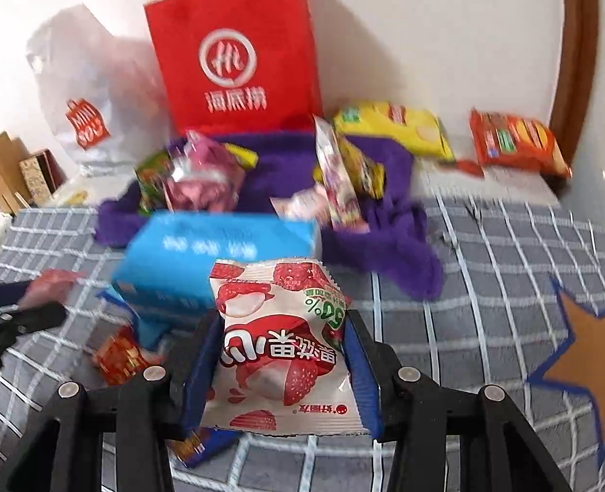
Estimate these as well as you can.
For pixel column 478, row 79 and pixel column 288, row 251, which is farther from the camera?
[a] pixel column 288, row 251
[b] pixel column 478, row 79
[b]
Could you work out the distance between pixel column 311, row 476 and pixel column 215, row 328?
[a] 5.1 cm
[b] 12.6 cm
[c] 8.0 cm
[b]
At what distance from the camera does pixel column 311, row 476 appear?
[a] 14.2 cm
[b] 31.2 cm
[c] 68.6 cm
[a]
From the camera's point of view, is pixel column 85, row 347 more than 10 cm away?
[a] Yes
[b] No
[a]
